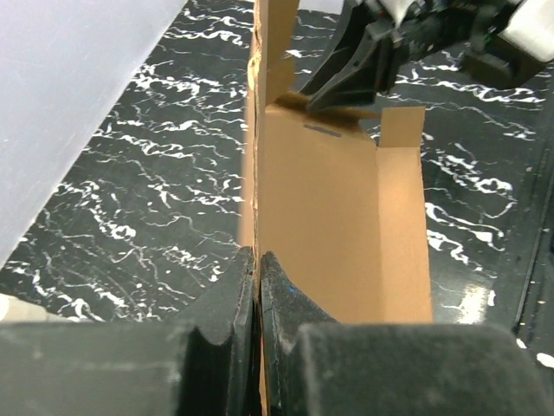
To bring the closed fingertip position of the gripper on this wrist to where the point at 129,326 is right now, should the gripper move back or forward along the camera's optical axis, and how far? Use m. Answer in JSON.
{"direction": "back", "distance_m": 0.116}

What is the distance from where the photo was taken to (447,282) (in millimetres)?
482

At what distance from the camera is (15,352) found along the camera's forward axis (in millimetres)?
31

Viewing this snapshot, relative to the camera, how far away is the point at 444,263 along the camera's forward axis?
1.616 feet

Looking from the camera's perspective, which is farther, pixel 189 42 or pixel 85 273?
pixel 189 42

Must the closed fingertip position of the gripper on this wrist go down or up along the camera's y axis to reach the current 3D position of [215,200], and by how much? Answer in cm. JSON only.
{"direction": "up", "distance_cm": 3.1}

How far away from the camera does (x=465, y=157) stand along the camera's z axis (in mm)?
549

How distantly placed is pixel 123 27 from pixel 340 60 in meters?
0.481

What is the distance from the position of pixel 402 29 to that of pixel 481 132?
259 mm

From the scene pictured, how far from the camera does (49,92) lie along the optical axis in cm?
60.8

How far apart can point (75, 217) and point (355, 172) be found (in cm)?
47.2

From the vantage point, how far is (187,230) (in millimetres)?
578

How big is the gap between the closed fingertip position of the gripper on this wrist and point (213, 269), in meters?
0.410

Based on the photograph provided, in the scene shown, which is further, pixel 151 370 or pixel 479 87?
pixel 479 87

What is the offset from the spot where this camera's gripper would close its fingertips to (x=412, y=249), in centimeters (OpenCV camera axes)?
(18.1, 3.4, 33.5)

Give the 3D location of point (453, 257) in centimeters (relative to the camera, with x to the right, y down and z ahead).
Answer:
(22.9, 6.5, 49.3)

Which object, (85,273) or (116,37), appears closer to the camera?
(85,273)

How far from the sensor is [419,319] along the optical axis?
0.454 metres

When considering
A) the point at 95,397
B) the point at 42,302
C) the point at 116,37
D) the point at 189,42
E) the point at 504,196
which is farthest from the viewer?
the point at 189,42

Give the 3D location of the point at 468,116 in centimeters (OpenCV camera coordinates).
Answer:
(29.0, -13.8, 57.5)

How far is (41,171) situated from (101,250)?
18.9 centimetres

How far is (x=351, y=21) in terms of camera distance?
405 millimetres

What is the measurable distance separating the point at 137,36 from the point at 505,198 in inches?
27.91

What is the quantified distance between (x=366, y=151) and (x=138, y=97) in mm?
460

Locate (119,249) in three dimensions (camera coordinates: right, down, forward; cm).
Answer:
(-25.1, 6.6, 58.6)

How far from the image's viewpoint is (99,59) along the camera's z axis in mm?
676

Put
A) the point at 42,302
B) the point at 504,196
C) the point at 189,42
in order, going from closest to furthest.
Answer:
the point at 504,196
the point at 42,302
the point at 189,42
